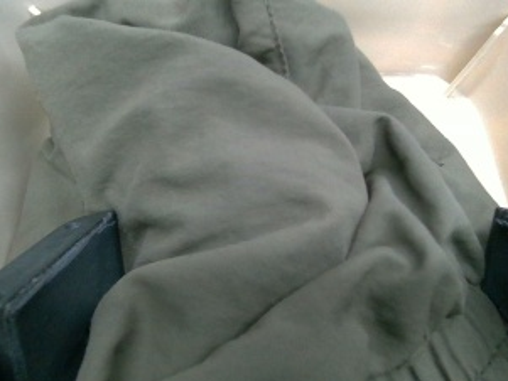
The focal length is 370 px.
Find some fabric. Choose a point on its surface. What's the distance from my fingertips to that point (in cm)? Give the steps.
Where the fingertips would meet: at (294, 226), depth ≈ 11.4 cm
Fabric: at (304, 206), depth ≈ 8.3 cm
Forward = object depth - fingertip depth = 8.3 - 11.4 = -3.1 cm
Right of the fingertips ≈ 0.0 cm
Down from the fingertips ≈ -0.7 cm
Straight-line distance = sqrt(forward^2 + right^2 + down^2) = sqrt((-3.1)^2 + 0.0^2 + (-0.7)^2) = 3.2 cm
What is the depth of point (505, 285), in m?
0.084
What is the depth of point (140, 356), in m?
0.073
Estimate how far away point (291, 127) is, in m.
0.090
